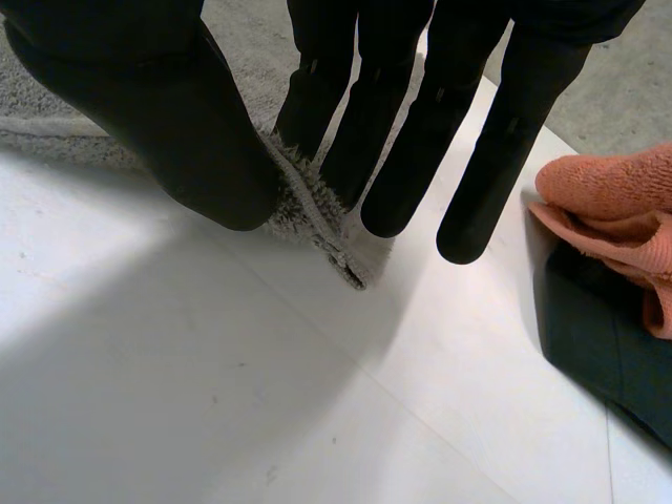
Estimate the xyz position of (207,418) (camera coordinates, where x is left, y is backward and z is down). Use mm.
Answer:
(38, -125, 51)

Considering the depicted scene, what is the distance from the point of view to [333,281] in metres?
0.17

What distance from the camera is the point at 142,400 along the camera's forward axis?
119 millimetres

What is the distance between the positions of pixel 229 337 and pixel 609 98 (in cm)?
57.8

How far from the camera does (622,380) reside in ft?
0.70

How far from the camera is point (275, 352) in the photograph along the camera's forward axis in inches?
5.68

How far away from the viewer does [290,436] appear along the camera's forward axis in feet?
0.44

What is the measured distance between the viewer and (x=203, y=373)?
0.427 feet

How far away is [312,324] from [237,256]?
0.124ft

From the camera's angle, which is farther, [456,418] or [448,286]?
[448,286]

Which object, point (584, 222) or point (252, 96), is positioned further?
point (584, 222)

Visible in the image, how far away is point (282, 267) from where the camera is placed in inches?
6.36

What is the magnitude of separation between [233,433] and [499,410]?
119 mm

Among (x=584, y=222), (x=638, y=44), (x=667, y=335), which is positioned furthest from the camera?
(x=638, y=44)

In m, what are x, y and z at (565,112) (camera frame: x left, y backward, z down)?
(-0.308, -0.541, -0.179)

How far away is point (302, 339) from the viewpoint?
15.1 centimetres

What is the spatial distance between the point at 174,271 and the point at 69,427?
0.05 meters

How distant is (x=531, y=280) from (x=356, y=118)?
0.18 metres

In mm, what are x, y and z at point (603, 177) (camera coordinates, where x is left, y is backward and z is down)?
(-163, -247, -42)

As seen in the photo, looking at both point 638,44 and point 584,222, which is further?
point 638,44

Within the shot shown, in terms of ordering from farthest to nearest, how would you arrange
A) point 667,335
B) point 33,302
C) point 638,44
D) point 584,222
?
point 638,44, point 584,222, point 667,335, point 33,302

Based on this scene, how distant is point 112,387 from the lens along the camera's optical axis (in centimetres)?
11.7

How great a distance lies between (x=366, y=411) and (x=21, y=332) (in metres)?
0.11
